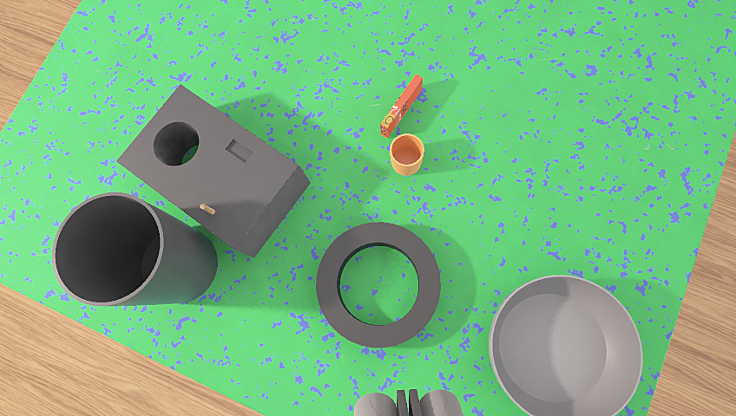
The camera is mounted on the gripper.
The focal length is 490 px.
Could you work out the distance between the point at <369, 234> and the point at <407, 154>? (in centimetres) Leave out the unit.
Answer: 10
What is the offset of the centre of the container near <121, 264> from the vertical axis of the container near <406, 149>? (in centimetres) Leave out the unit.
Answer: 25
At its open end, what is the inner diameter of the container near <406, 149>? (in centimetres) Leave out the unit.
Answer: 3
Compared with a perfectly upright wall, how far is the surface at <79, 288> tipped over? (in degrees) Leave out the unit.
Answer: 1
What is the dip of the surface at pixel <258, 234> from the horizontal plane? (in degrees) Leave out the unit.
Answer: 90
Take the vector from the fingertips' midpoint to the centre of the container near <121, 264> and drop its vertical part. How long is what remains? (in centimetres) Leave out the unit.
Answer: 23
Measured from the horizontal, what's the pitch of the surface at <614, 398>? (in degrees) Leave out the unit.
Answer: 76
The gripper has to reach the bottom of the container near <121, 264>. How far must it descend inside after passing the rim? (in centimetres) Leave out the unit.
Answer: 12
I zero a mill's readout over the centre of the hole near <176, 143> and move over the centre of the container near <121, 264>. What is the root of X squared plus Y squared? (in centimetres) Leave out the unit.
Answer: 11
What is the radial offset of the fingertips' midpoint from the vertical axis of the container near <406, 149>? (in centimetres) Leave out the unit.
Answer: 18
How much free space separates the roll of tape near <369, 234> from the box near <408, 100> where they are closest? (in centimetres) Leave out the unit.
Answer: 9
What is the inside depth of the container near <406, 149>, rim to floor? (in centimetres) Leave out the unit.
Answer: 3
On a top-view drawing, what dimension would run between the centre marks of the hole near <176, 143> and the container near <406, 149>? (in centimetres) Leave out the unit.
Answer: 21
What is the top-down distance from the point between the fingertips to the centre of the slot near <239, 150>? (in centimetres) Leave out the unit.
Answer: 22
